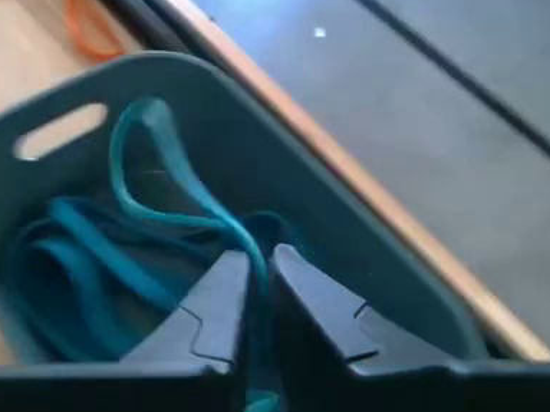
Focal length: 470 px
<question>Which of the point at [491, 253] and the point at [461, 325] is at the greater distance from the camera?</question>
<answer>The point at [491, 253].</answer>
<question>Give the 3D distance separating the point at [105, 3] and the point at [72, 33]. A rough figure will do. Write numbers in words.</question>
<answer>Three centimetres.</answer>
<question>Depth of the point at [549, 83] from the viewer? A rough figure will do. Write numbers in words.</question>
<answer>One hundred seventy-two centimetres.</answer>
